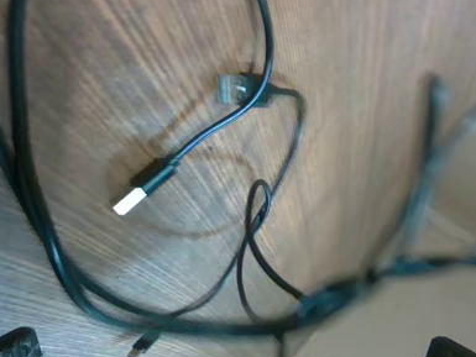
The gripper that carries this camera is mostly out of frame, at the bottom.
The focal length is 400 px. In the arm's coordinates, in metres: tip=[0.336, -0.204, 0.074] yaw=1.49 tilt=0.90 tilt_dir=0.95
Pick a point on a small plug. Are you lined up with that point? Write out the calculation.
Small plug: at (145, 341)
Spot straight below the gripper: (42, 171)
Offset right in the picture ≈ 0.010 m
Offset up in the picture ≈ -0.169 m
Picture right, in the arm's axes = (cos(yaw), sin(yaw)) = (cos(1.49), sin(1.49)) = (0.081, 0.997)
Picture up, in the arm's axes = (-sin(yaw), cos(yaw)) = (-0.997, 0.081)
Move = offset right · picture right + offset up · picture up = 0.010 · (0.081, 0.997) + (-0.169) · (-0.997, 0.081) = (0.169, -0.004) m
Target = tip + move = (0.336, -0.204) + (0.169, -0.004) = (0.505, -0.208) m
Distance to move = √(0.169² + (-0.004)²) = 0.169 m
Lined up (within 0.02 m)? 0.169 ≥ 0.02, so no
